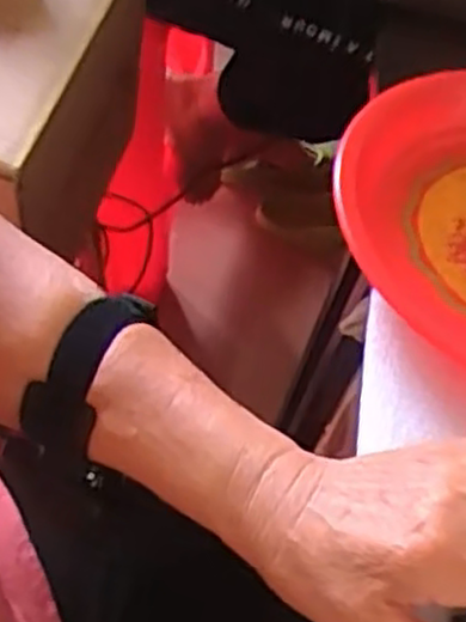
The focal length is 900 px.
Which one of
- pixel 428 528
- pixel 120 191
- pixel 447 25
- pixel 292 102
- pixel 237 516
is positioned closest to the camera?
pixel 428 528

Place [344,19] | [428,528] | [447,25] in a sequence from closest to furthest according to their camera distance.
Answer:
1. [428,528]
2. [447,25]
3. [344,19]

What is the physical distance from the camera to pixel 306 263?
1419 mm

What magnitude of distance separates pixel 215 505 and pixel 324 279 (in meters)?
1.059

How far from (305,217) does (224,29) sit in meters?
0.513

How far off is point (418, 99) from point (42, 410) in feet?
0.903

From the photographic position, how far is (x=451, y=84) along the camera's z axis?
0.527 meters

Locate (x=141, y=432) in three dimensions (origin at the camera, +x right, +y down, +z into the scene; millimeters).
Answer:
(-39, 51, 381)

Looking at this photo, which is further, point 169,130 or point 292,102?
point 169,130

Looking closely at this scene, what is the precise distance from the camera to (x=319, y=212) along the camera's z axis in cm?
139.2

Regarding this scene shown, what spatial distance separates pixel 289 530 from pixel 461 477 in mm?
70

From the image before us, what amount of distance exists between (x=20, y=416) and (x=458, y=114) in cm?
30.1

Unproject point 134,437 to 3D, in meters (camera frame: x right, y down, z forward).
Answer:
(-0.042, 0.054, 0.382)

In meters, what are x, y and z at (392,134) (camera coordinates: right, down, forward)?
(0.089, -0.098, 0.502)

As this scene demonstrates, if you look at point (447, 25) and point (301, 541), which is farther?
point (447, 25)

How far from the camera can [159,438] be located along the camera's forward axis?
0.379 meters

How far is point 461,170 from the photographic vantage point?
515 millimetres

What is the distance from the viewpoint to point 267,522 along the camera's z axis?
0.359 m

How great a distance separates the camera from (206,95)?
115.1 centimetres

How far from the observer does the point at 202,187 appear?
47.73 inches

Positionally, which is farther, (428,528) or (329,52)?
(329,52)

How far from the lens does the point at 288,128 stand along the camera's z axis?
1.022 metres

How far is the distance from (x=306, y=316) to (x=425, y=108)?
3.018 feet
